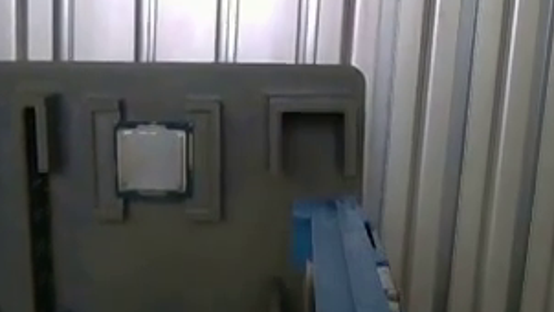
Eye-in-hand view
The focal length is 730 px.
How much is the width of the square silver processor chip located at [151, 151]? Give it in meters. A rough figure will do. 0.03 m.
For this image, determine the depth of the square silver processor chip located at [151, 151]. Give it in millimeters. 341 mm.
